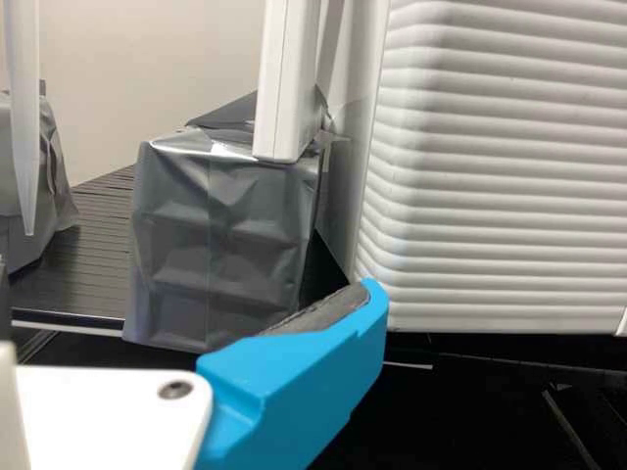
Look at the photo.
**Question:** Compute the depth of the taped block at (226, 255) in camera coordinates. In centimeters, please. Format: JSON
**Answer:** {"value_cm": 21}

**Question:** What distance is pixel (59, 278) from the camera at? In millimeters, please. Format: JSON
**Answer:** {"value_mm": 306}

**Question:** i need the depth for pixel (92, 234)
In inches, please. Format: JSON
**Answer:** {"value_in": 15}

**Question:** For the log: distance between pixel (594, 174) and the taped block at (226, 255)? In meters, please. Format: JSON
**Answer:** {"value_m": 0.16}

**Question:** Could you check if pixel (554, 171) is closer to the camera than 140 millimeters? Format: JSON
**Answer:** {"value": false}

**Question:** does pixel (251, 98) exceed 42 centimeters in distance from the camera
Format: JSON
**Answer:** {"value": false}

